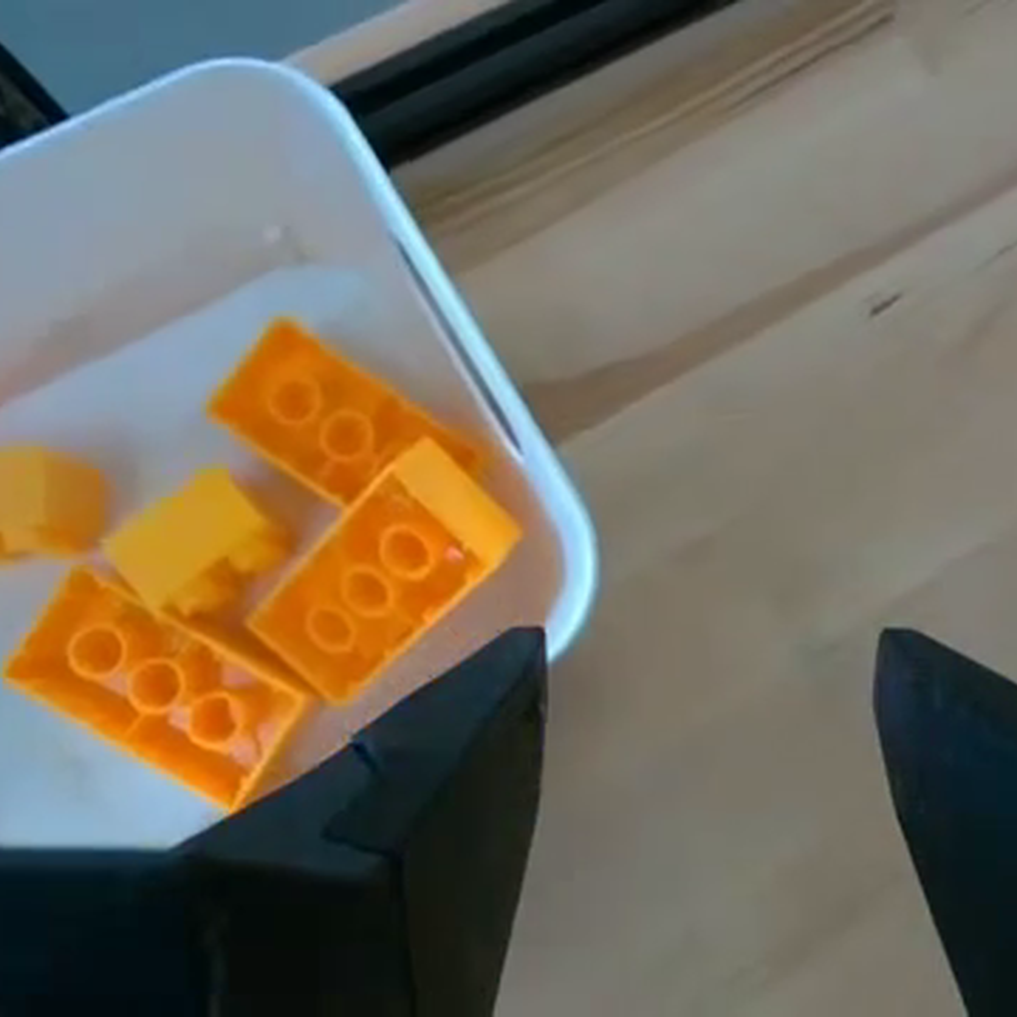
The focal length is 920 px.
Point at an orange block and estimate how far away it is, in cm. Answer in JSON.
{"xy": [306, 408], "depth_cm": 22.9}
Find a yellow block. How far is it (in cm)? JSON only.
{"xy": [199, 540], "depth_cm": 21.3}
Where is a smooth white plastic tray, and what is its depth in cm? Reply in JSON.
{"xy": [35, 306], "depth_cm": 21.9}
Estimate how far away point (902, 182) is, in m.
0.285
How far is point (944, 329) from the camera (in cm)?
28.1
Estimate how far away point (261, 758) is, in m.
0.224
